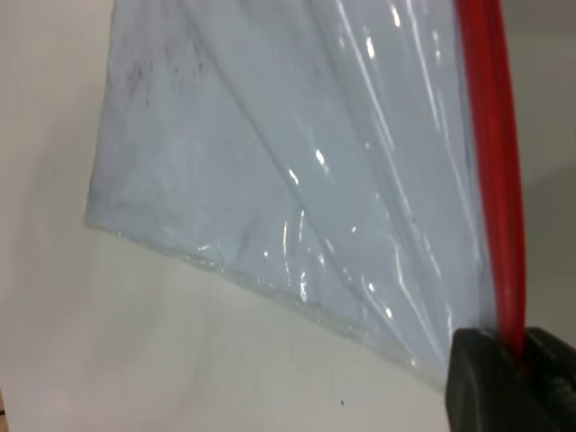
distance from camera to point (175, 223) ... 223 mm
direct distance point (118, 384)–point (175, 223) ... 75 mm
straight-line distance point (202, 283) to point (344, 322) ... 64 mm
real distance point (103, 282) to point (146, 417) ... 64 mm
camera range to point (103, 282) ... 249 mm
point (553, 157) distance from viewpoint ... 137 mm
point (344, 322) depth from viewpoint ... 169 mm
